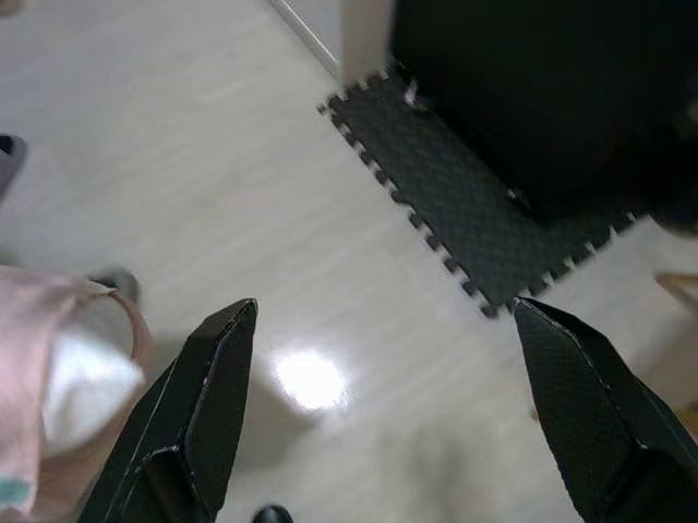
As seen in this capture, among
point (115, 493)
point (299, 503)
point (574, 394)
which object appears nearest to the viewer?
point (115, 493)

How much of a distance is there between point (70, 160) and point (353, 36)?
0.629 meters

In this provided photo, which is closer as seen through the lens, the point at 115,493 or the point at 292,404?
the point at 115,493

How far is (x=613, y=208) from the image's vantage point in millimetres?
893

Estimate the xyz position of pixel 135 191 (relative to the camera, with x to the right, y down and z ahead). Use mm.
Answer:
(-431, -129, 884)

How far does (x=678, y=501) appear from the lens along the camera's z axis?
6.7 centimetres

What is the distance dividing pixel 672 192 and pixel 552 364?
2.946 ft

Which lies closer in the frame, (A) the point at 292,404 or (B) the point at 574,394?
(B) the point at 574,394

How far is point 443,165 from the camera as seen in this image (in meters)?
0.897

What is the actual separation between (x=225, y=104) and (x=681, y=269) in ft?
3.280

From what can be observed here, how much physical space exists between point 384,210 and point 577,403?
808 mm

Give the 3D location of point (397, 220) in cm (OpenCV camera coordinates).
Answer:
(9.3, -6.9, 87.6)

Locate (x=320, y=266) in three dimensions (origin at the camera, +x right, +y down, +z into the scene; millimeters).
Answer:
(-58, 21, 843)

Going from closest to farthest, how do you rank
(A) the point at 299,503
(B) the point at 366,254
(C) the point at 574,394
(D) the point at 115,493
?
(D) the point at 115,493 → (C) the point at 574,394 → (A) the point at 299,503 → (B) the point at 366,254

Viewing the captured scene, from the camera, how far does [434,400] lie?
2.538 feet

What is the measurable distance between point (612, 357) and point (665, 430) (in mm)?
16

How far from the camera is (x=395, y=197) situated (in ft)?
2.886

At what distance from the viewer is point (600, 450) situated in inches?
3.00

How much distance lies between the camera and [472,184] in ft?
2.905

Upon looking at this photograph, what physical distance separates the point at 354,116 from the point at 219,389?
90.2 cm

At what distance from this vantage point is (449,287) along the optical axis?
83.6cm

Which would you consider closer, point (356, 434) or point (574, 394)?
point (574, 394)

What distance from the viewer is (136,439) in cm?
6.8
